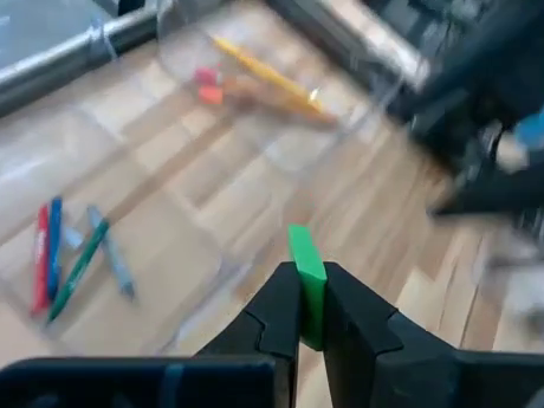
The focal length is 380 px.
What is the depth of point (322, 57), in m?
0.557
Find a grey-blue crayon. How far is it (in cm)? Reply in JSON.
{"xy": [121, 271], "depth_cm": 32.1}
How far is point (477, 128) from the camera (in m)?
0.529
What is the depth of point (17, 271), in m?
0.293
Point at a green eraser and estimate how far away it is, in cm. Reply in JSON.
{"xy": [304, 253], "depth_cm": 10.8}
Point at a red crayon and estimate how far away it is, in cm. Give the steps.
Position in the image: (41, 231)
Edges: (39, 311), (44, 205)
Size in pixels = √((44 − 39)² + (311 − 205)²) = 106 px
Actual size ≈ 8.8 cm
Distance = focal length × actual size / size in pixels = 380 × 8.8 / 106 = 31.5 cm
